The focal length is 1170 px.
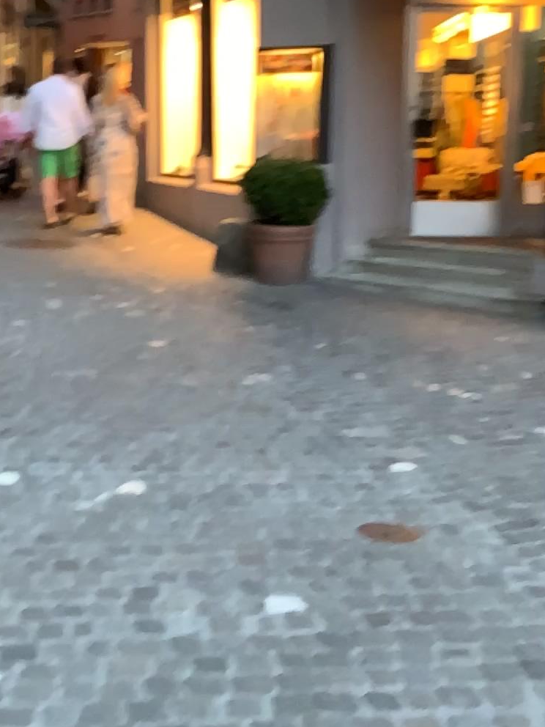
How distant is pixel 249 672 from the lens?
289 cm

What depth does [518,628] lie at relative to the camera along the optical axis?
321 cm

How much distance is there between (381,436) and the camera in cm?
503

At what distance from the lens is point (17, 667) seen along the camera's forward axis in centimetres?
285

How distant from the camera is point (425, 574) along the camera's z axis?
3.56 meters

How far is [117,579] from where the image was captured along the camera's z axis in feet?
11.1

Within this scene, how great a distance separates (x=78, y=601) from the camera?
3.23 m

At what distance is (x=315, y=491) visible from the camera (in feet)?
14.0
